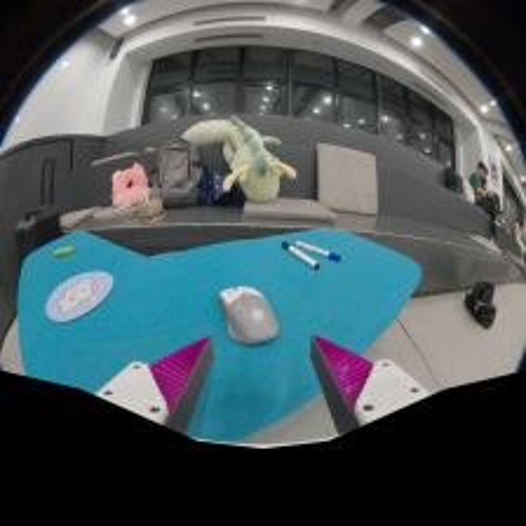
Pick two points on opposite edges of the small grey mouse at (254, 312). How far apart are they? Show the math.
Physical size ≈ 6.0 cm
Edges: (228, 319), (272, 309)
Apparent size = √((272 - 228)² + (319 - 309)²) = 45 px
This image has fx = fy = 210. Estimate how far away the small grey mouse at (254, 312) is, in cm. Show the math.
Depth = focal length × physical size / apparent size = 210 × 6.0 / 45 = 28.0 cm
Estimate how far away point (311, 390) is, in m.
0.207
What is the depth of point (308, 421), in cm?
46.5
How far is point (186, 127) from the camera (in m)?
1.540
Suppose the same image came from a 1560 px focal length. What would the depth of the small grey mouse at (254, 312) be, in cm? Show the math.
Depth = focal length × physical size / apparent size = 1560 × 6.0 / 45 = 208.0 cm
